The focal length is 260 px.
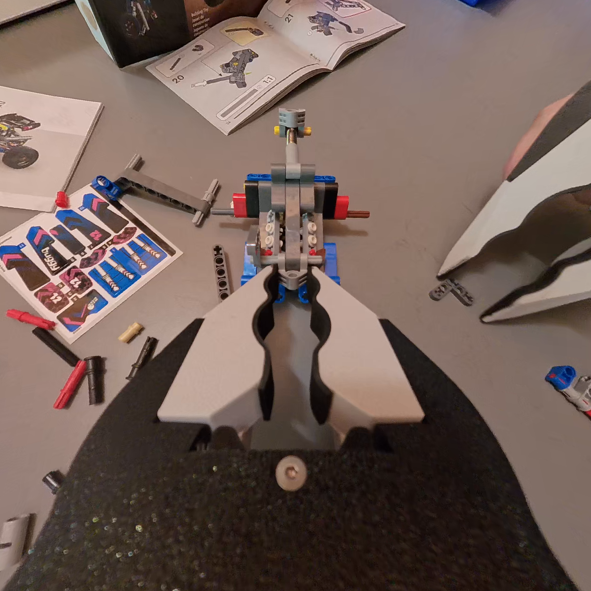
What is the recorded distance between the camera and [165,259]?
6.47 inches

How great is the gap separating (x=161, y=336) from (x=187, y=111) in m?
0.187

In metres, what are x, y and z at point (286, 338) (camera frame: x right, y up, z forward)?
(-0.006, -0.026, 0.156)

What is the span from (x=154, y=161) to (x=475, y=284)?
9.89 inches

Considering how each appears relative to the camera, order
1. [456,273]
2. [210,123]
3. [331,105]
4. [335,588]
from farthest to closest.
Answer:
[331,105], [210,123], [456,273], [335,588]

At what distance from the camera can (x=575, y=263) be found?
135 millimetres

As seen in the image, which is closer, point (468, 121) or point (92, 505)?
point (92, 505)

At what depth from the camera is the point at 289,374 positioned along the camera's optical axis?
0.149 m

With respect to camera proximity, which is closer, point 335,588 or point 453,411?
point 335,588

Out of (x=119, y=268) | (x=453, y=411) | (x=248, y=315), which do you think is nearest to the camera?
(x=453, y=411)

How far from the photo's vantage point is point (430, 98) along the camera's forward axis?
0.838 feet

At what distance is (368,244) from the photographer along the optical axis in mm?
187

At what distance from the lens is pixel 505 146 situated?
24.2 cm

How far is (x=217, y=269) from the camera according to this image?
159 mm

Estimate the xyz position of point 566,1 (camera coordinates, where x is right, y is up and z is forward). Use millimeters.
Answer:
(382, 414, 368)

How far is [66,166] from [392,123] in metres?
0.263

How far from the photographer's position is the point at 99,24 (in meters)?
0.190

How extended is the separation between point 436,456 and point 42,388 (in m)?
0.179

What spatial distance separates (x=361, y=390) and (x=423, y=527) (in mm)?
30

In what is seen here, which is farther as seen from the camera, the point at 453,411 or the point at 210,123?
the point at 210,123

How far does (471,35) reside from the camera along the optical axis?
306mm

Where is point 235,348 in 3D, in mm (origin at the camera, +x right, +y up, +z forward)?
(-20, -17, 83)

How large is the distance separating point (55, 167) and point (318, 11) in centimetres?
29.1
